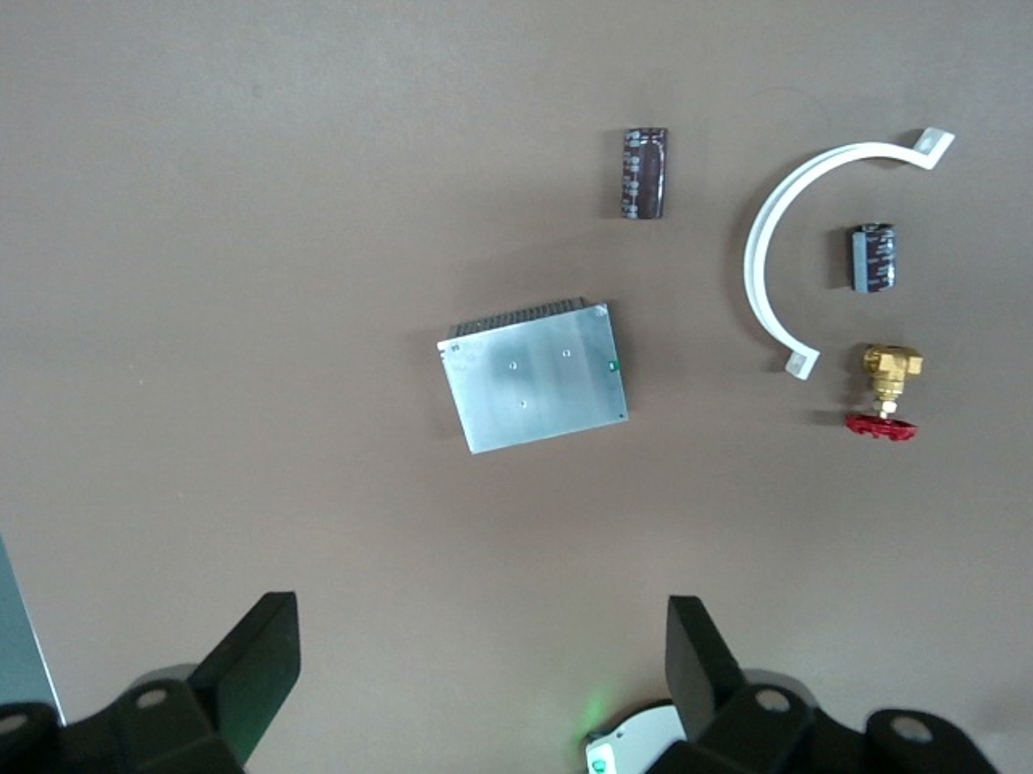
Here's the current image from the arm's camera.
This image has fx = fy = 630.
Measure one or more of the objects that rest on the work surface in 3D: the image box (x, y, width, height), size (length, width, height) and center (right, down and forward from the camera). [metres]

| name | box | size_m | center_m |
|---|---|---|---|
| white curved handle | [744, 127, 210, 254] | [0.195, 0.100, 0.024] | [0.223, -0.113, 0.469] |
| black cylindrical capacitor | [621, 127, 46, 92] | [0.058, 0.028, 0.022] | [0.091, -0.155, 0.453] |
| black cylindrical capacitor | [851, 223, 45, 70] | [0.048, 0.027, 0.029] | [0.267, -0.099, 0.472] |
| brass valve | [864, 345, 59, 74] | [0.056, 0.035, 0.028] | [0.299, -0.011, 0.508] |

